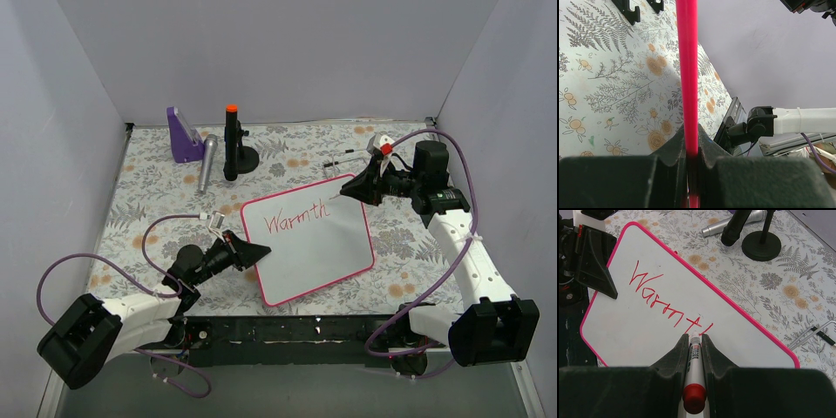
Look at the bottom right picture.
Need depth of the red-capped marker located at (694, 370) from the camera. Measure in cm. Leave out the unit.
9.0
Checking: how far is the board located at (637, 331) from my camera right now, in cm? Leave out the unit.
30.6
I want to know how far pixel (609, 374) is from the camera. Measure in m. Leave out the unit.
0.034
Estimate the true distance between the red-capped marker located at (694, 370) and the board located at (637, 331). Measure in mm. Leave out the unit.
241
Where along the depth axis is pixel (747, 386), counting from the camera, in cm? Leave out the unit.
3.3
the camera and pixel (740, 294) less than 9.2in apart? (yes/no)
no
